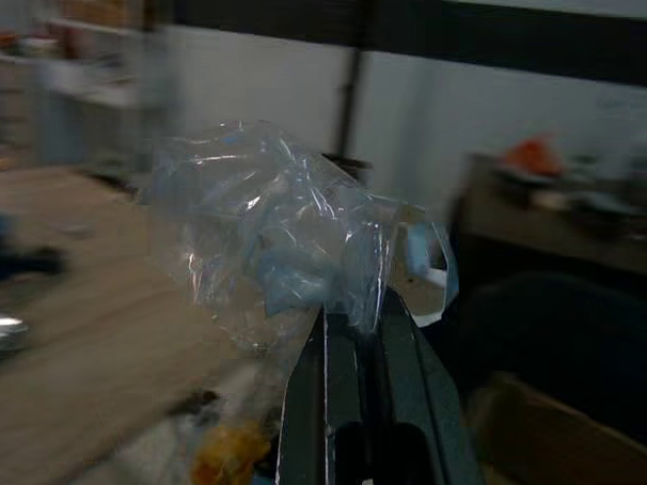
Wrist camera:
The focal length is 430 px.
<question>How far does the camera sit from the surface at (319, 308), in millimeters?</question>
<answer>99 mm.</answer>
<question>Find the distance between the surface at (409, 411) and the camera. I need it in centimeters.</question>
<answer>7 cm.</answer>
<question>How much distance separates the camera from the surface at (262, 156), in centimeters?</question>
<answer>12 cm.</answer>
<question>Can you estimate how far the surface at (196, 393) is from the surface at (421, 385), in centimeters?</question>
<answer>36 cm.</answer>
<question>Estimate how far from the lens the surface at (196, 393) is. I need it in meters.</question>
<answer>0.39 m.</answer>
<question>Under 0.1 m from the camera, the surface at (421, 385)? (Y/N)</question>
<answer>Y.</answer>
